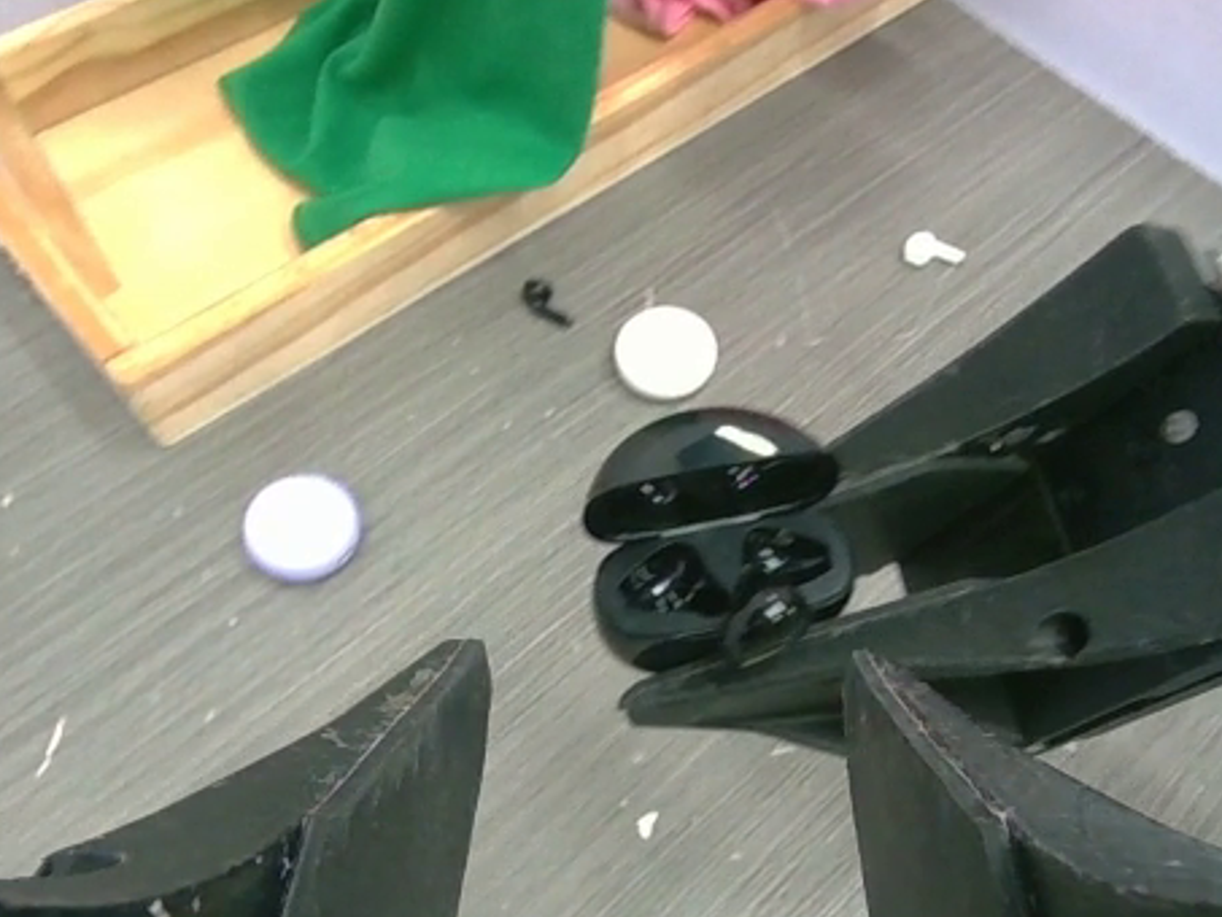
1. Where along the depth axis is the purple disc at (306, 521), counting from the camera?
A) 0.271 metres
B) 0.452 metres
B) 0.452 metres
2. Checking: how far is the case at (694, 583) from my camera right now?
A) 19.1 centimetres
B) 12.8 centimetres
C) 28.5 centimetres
A) 19.1 centimetres
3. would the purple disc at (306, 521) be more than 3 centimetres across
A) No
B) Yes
B) Yes
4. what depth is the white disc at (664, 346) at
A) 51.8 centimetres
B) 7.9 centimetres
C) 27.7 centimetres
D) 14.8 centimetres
A) 51.8 centimetres
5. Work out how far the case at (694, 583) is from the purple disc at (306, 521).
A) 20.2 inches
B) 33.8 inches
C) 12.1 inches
C) 12.1 inches
